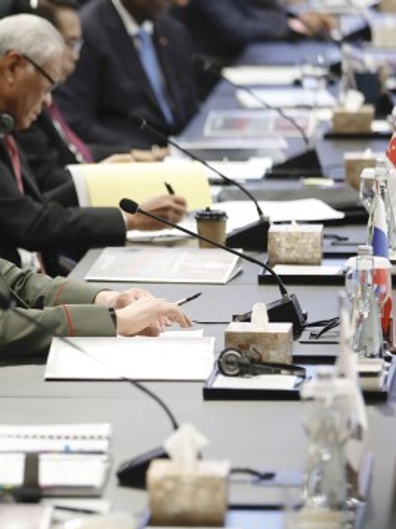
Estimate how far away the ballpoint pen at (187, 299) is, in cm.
580.6
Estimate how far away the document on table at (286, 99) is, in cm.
1065.1
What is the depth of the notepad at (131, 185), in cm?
731.7
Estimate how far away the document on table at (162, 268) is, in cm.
629.5
